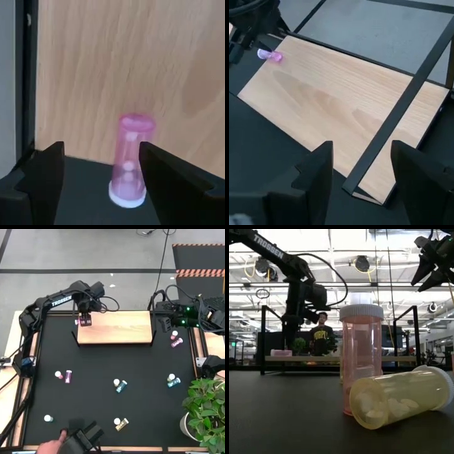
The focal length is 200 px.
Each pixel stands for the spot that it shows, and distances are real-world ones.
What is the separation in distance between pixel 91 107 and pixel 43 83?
3.4 cm

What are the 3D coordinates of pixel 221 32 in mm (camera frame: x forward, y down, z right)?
(112, -41, 56)

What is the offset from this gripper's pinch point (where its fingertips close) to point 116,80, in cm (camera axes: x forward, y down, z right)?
(1.3, -3.9, 0.6)

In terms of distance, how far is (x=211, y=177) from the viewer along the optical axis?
0.224 feet

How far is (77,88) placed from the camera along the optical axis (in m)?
0.126

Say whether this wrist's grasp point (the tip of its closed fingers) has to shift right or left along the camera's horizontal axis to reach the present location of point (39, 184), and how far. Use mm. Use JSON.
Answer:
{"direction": "left", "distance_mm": 18}

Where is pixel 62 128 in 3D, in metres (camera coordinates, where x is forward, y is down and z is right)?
(0.138, 0.011, -0.035)

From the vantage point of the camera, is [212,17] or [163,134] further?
[163,134]

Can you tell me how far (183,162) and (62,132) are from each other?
0.281 ft

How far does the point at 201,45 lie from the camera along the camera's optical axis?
0.376ft

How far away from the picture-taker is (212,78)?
12.1 centimetres

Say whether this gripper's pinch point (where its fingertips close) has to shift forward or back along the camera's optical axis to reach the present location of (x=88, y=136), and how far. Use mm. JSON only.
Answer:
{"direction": "forward", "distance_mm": 30}

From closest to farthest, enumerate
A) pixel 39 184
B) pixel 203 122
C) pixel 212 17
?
1. pixel 39 184
2. pixel 212 17
3. pixel 203 122

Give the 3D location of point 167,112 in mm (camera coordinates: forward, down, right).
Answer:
(130, 0, 34)

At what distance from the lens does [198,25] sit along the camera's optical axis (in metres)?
0.111

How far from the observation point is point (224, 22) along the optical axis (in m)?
0.110

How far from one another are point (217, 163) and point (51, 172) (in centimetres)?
11.9

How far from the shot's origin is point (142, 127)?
0.132 metres

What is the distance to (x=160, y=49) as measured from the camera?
116 mm

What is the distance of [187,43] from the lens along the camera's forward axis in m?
0.114

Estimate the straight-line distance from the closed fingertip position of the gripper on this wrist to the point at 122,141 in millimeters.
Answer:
29

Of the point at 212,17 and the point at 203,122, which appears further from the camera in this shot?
the point at 203,122

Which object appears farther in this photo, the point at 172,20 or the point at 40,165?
the point at 172,20

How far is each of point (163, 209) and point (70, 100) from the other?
0.081 m

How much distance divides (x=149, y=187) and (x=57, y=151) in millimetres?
44

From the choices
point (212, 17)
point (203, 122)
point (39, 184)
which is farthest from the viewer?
point (203, 122)

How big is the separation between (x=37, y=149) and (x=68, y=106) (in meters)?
0.047
